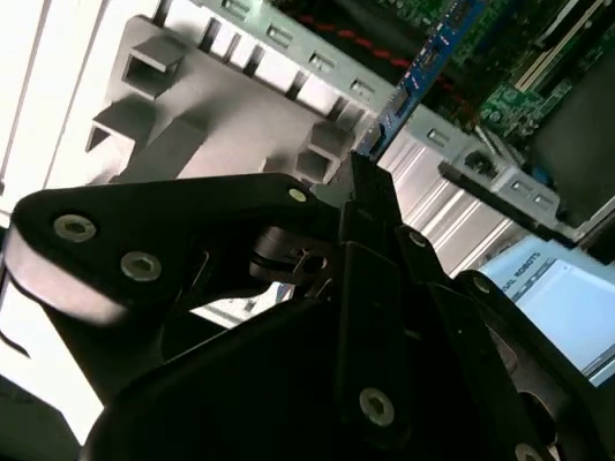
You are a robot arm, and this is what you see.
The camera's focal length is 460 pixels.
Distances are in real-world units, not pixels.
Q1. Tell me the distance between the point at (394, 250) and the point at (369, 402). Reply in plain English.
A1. Straight-line distance, the point at (394, 250) to the point at (369, 402): 6.0 cm.

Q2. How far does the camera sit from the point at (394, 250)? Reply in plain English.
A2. Along the camera's viewing axis, the point at (394, 250) is 12.3 cm out.

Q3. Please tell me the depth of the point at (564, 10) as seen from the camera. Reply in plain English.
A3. From the lens, the point at (564, 10) is about 25.7 cm away.

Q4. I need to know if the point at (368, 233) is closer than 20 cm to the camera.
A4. Yes.

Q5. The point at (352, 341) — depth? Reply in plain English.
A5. Measured from the camera, the point at (352, 341) is 7.7 cm away.

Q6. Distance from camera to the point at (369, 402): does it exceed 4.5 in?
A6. No.

